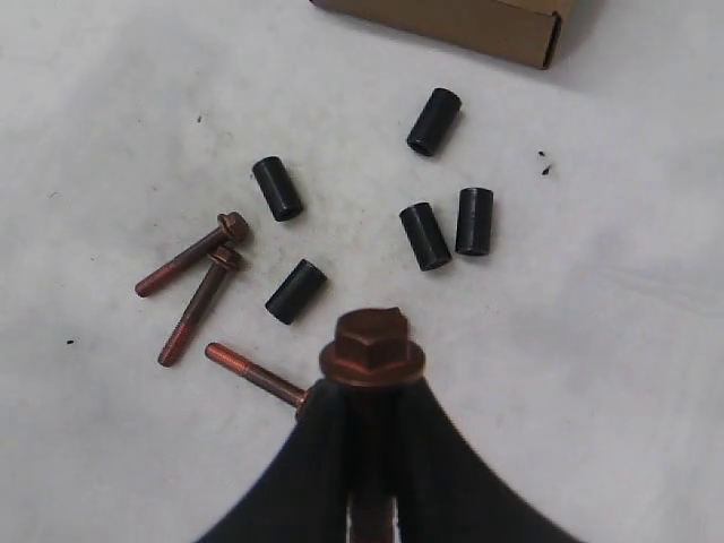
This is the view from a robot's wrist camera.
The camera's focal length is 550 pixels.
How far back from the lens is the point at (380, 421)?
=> Close to 9.9cm.
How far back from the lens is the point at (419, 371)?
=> Close to 9.9cm.
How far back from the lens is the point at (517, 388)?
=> Close to 28.0cm.
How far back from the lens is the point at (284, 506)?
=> Close to 6.9cm.
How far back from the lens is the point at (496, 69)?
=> Close to 31.5cm.
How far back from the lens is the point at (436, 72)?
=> Close to 32.1cm.
